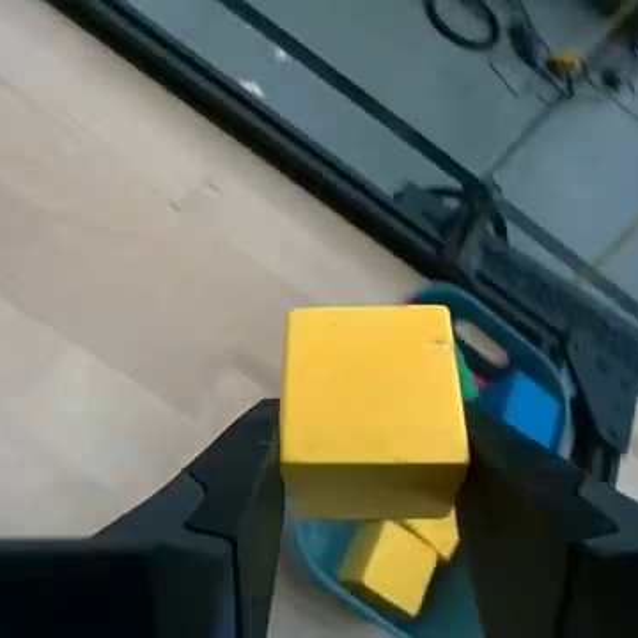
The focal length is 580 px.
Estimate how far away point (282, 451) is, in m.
0.09
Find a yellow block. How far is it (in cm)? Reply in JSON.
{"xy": [373, 419], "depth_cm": 9.3}
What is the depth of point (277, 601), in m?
0.26
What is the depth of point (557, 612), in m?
0.06
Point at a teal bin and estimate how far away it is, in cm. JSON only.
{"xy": [318, 537], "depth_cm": 25.8}
